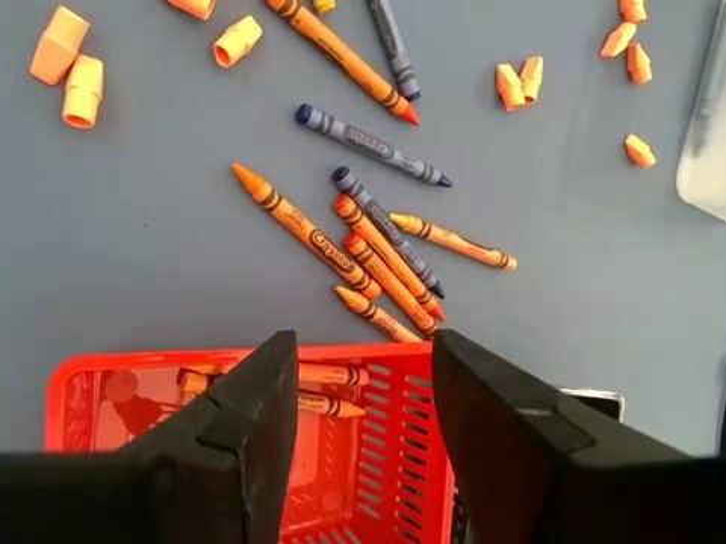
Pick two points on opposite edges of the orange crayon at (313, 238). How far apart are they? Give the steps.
Actual size ≈ 9.1 cm
Opposite edges: (233, 166), (377, 296)
Size in the image = √((377 − 233)² + (296 − 166)²) = 194 px
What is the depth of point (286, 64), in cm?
20.8
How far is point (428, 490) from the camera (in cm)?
20.6
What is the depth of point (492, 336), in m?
0.288
